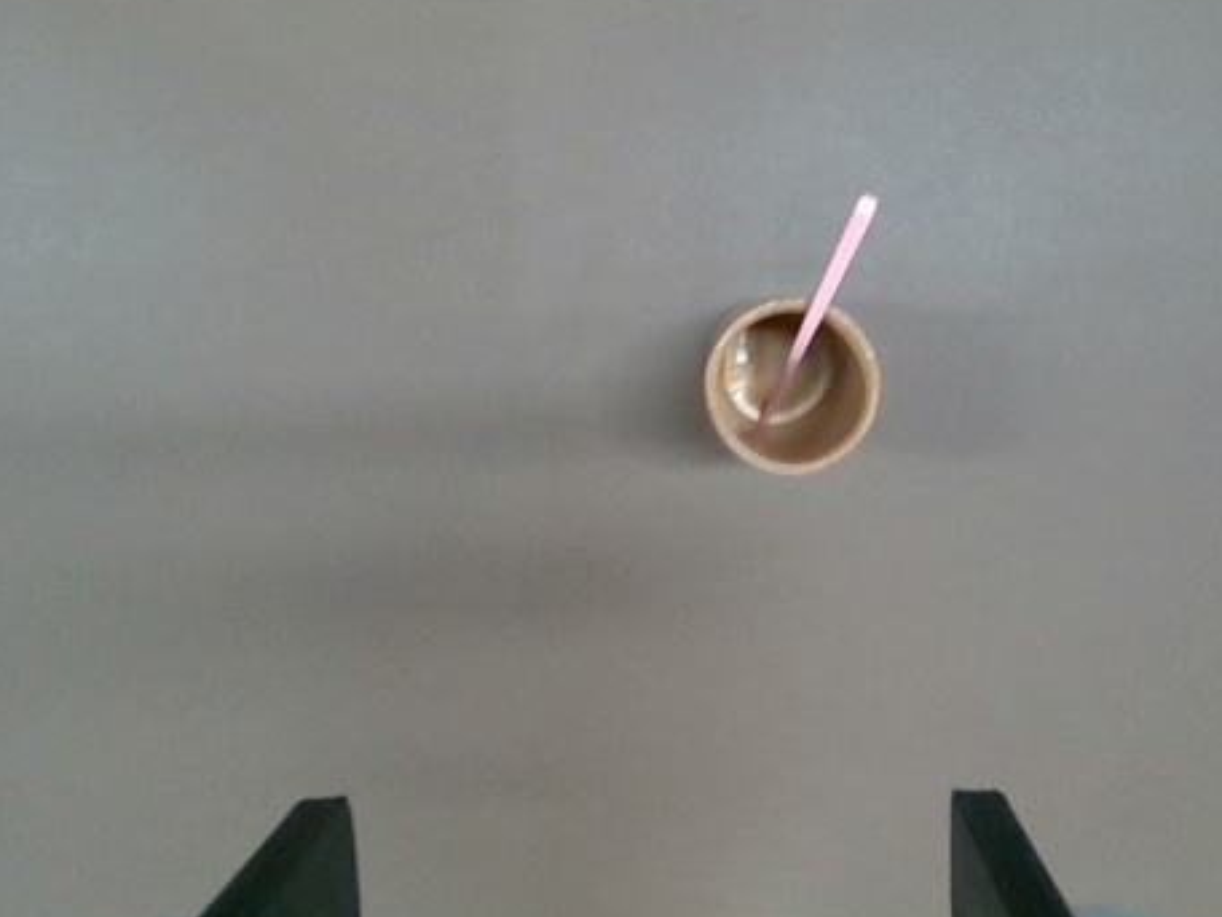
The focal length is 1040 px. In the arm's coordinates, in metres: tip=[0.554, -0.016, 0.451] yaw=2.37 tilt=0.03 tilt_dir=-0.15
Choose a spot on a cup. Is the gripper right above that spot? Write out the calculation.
Cup: at (842, 392)
Where the gripper would land: (712, 435)
Gap right in the picture ≈ 0.070 m
Gap up in the picture ≈ 0.030 m
Picture right, in the arm's axes = (cos(yaw), sin(yaw)) = (cos(2.37), sin(2.37)) = (-0.717, 0.697)
Picture up, in the arm's axes = (-sin(yaw), cos(yaw)) = (-0.697, -0.717)
Move = gap right * picture right + gap up * picture up = 0.070 * (-0.717, 0.697) + 0.030 * (-0.697, -0.717) = (-0.071, 0.027) m
Goal = tip + move = (0.554, -0.016) + (-0.071, 0.027) = (0.483, 0.011) m
Distance to move = sqrt((-0.071)^2 + 0.027^2) = 0.076 m
Lined up (within 0.02 m)? 0.076 >= 0.02, so no
